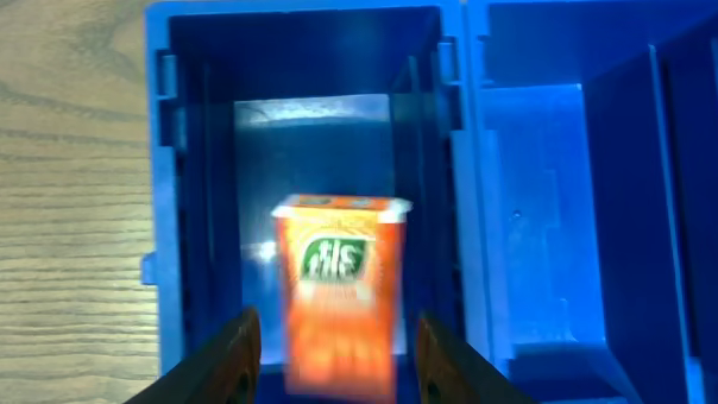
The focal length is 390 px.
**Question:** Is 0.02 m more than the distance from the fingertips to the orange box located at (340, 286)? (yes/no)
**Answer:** No.

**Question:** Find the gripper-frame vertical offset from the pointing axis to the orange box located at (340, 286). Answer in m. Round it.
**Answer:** The up/down move of the end effector in its own frame that lines it up with the orange box located at (340, 286) is 0.02 m down.

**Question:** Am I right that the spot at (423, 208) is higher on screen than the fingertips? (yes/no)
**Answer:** Yes.

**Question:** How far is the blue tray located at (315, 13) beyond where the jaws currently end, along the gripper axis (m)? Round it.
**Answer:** The blue tray located at (315, 13) is 0.06 m ahead.

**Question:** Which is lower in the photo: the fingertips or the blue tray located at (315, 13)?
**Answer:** In the photo, the fingertips appear lower than the blue tray located at (315, 13).

